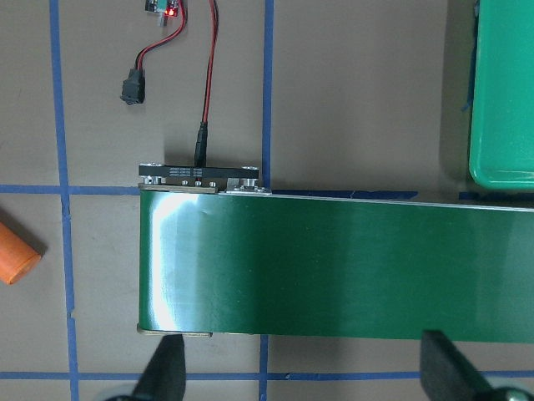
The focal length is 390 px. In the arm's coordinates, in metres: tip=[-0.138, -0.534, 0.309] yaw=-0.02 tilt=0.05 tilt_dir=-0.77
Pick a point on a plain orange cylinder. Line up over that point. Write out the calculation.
Plain orange cylinder: pixel (19, 258)
Spot straight below the gripper: (272, 224)
Gap right in the picture ~ -0.291 m
Gap up in the picture ~ -0.044 m
Picture right, in the arm's axes = (cos(yaw), sin(yaw)) = (cos(-0.02), sin(-0.02)) = (1.000, -0.020)
Picture up, in the arm's axes = (-sin(yaw), cos(yaw)) = (0.020, 1.000)
Move = gap right * picture right + gap up * picture up = -0.291 * (1.000, -0.020) + (-0.044) * (0.020, 1.000) = (-0.292, -0.038) m
Goal = tip + move = (-0.138, -0.534) + (-0.292, -0.038) = (-0.430, -0.572) m
Length of the move = sqrt((-0.292)**2 + (-0.038)**2) = 0.294 m
Lined up to begin with (within 0.02 m)? 0.294 >= 0.02, so no
